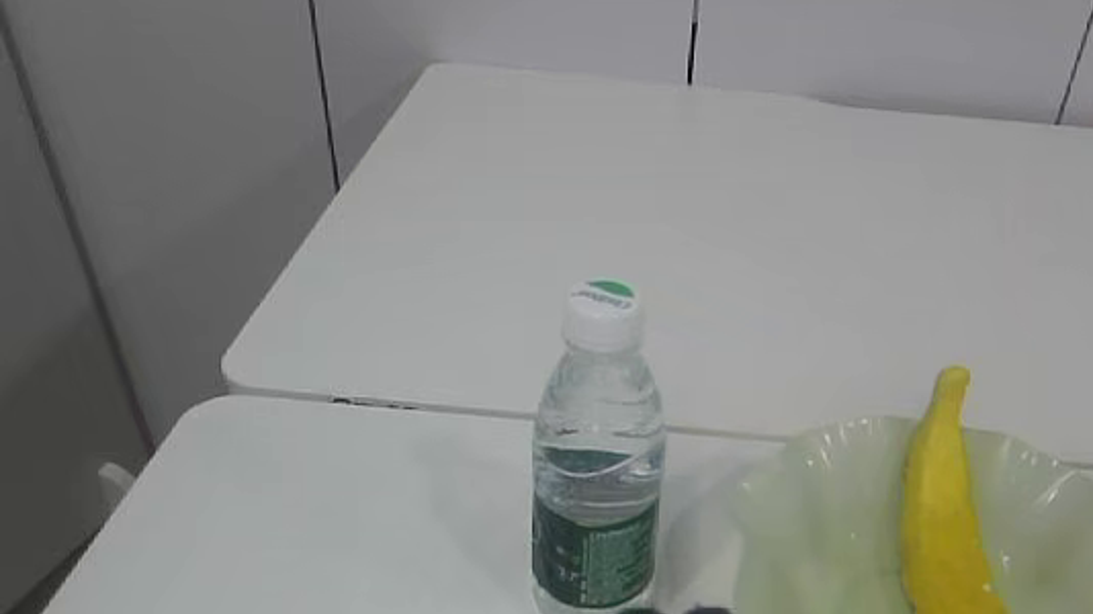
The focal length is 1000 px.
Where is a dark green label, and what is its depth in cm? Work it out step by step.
Pixel: (594, 553)
Opposite edges: (533, 551), (653, 557)
Apparent size = √((653 − 533)² + (557 − 551)²) = 120 px
True size ≈ 5.4 cm
Depth = focal length × true size / apparent size = 1000 × 5.4 / 120 = 45.0 cm
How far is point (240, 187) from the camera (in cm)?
118.9
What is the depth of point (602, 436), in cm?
40.8
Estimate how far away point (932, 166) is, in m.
0.96
